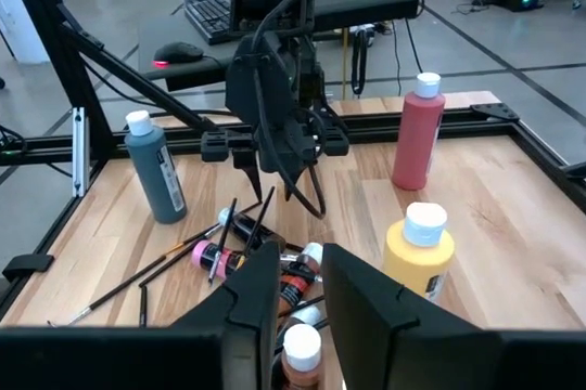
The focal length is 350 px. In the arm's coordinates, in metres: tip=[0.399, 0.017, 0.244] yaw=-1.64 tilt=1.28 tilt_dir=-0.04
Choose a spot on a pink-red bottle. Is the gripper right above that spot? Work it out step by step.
Pink-red bottle: pixel (423, 103)
Where the gripper would land: below the picture
Gap right in the picture ≈ 0.175 m
Gap up in the picture ≈ 0.347 m
Picture right, in the arm's axes = (cos(yaw), sin(yaw)) = (cos(-1.64), sin(-1.64)) = (-0.069, -0.998)
Picture up, in the arm's axes = (-sin(yaw), cos(yaw)) = (0.998, -0.069)
Move = gap right * picture right + gap up * picture up = 0.175 * (-0.069, -0.998) + 0.347 * (0.998, -0.069) = (0.334, -0.199) m
New position = tip + move = (0.399, 0.017) + (0.334, -0.199) = (0.733, -0.182) m
Distance to move = sqrt(0.334^2 + (-0.199)^2) = 0.389 m
Lined up (within 0.02 m)? 0.389 >= 0.02, so no
